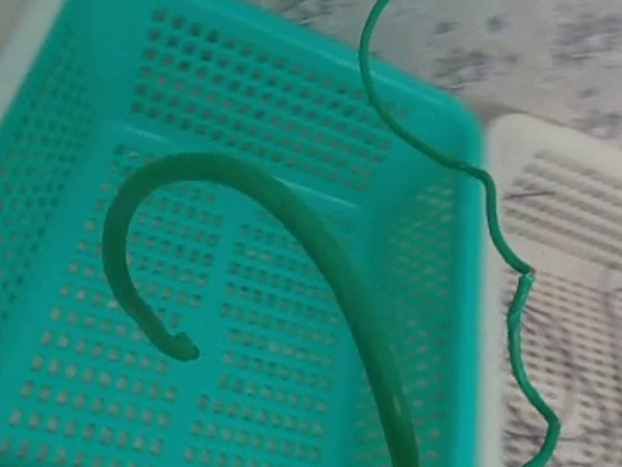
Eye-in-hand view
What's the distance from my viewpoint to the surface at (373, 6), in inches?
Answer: About 17.3 inches from the camera.
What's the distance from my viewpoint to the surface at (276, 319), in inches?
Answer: About 17.1 inches from the camera.
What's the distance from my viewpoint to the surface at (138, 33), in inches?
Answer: About 16.6 inches from the camera.
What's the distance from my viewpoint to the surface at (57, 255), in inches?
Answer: About 16.0 inches from the camera.
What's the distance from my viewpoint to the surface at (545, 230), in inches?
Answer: About 20.4 inches from the camera.
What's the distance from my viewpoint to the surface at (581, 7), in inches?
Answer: About 16.3 inches from the camera.
